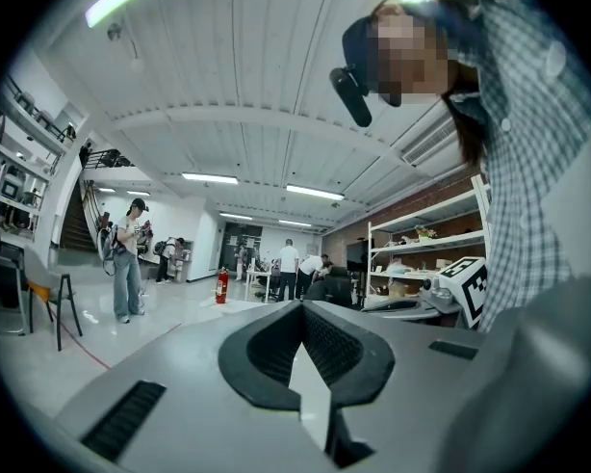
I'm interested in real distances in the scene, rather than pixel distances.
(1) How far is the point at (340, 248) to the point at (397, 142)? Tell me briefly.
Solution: About 3.99 m, straight-line.
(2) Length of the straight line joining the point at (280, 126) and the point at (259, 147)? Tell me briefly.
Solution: Roughly 0.83 m in a straight line.
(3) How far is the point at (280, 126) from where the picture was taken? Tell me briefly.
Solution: Roughly 1.55 m from the viewpoint.
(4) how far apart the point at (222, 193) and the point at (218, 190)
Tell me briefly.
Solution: Just about 0.20 m.
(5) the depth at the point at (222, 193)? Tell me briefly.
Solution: 4.14 m or so.
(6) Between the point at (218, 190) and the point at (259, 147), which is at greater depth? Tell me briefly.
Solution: The point at (218, 190) is deeper.
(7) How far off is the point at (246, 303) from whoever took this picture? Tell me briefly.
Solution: Somewhere near 1.94 m.
